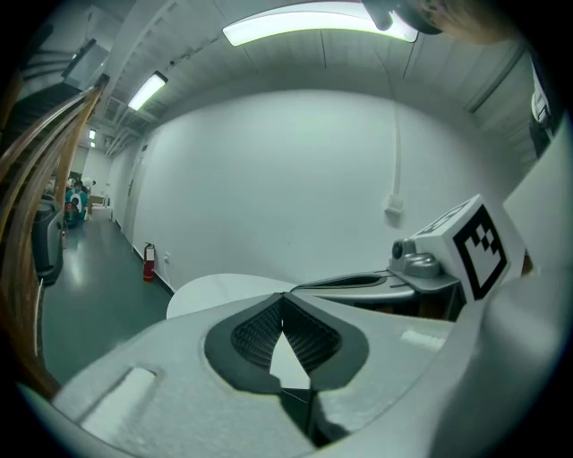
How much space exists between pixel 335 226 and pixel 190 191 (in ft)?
4.21

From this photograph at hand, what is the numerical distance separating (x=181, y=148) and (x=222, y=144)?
0.70m

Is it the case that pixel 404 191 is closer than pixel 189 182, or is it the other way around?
pixel 404 191

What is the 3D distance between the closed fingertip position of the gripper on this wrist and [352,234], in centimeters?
71.5

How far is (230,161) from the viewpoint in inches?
38.69

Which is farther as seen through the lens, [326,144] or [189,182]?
[189,182]

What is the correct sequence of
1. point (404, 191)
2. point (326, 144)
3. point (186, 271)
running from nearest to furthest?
point (404, 191)
point (326, 144)
point (186, 271)

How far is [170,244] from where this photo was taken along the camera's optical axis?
3.825 feet

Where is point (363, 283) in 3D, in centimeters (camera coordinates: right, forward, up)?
(8.4, 13.1, -6.1)

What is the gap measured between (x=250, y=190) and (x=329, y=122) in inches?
29.24

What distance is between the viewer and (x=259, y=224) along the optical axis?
2.901 feet

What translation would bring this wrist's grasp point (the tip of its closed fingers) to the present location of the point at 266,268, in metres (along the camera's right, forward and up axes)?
(-0.138, 0.748, -0.218)

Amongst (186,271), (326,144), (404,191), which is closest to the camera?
(404,191)

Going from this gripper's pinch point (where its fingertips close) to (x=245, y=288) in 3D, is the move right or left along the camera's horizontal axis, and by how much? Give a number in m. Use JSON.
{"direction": "left", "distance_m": 0.186}

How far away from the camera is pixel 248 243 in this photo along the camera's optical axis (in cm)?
90.1

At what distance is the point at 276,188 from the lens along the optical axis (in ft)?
2.83

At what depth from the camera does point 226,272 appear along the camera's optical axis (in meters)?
0.95

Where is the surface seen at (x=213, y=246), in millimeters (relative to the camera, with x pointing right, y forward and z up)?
(-574, 989, -150)

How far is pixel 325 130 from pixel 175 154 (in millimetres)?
1653

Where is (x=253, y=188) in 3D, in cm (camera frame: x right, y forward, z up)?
(-22.6, 90.9, 27.4)

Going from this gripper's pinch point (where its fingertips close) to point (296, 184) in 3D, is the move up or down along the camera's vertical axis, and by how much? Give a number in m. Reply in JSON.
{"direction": "up", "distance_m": 0.323}

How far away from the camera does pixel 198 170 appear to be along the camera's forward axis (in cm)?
108.6

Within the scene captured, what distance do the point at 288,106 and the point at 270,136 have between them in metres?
0.31

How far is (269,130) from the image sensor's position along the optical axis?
2.962ft

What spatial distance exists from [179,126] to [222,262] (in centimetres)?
191.3

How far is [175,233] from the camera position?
114.4 cm

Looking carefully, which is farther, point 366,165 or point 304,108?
point 304,108
